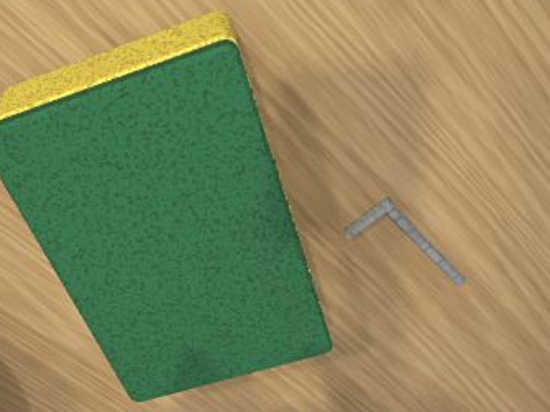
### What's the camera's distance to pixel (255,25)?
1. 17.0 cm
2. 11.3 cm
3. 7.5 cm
1. 17.0 cm

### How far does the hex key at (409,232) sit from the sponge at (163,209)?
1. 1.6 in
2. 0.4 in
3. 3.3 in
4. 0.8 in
3. 3.3 in

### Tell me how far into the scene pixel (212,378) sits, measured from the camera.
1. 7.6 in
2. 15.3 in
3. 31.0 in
1. 7.6 in

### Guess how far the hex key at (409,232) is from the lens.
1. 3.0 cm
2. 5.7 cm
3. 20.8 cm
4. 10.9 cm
3. 20.8 cm

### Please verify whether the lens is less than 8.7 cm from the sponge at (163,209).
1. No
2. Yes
1. No

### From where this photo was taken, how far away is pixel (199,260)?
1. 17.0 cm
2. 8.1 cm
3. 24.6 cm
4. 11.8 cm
1. 17.0 cm

